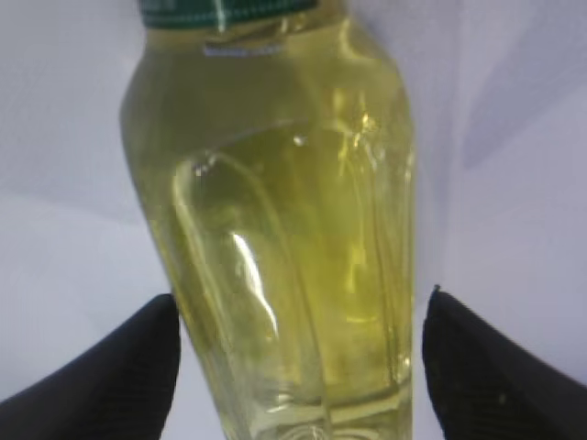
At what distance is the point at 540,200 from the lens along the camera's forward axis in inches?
6.26

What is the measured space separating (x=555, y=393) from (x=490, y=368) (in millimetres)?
12

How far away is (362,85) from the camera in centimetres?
13.2

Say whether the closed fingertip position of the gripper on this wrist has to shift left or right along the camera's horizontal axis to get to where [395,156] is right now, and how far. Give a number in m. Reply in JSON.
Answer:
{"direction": "right", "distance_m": 0.030}

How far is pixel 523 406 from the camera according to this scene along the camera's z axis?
72 mm

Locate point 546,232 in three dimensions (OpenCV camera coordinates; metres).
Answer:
(0.093, 0.010, 0.167)

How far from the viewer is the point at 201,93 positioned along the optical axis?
0.130 m

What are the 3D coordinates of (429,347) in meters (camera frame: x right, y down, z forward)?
(0.034, 0.036, 0.114)

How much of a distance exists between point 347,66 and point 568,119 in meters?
0.073

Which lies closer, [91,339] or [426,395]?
[91,339]

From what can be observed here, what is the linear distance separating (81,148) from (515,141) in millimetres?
139

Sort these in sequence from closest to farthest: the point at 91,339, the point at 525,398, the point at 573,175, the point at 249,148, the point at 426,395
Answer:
1. the point at 525,398
2. the point at 249,148
3. the point at 573,175
4. the point at 91,339
5. the point at 426,395

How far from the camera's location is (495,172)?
0.152 metres

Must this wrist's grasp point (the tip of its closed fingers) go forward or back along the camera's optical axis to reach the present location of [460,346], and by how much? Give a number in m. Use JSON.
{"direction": "back", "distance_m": 0.024}

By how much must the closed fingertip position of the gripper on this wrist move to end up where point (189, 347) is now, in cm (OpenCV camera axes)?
(-4.7, 3.0, 7.4)

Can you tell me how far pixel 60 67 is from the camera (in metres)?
0.130

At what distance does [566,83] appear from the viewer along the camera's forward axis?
5.36 inches

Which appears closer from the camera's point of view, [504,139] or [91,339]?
[504,139]

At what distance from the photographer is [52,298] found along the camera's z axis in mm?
178

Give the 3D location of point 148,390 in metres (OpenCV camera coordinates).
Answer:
(-0.031, 0.040, 0.098)

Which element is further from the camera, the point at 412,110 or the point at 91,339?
the point at 91,339

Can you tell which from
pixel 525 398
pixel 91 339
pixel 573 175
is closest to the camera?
pixel 525 398

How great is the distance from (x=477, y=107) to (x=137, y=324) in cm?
11.4

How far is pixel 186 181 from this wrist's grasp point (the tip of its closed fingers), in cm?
5.4

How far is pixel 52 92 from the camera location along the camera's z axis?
134 millimetres

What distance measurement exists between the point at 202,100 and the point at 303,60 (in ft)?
0.101
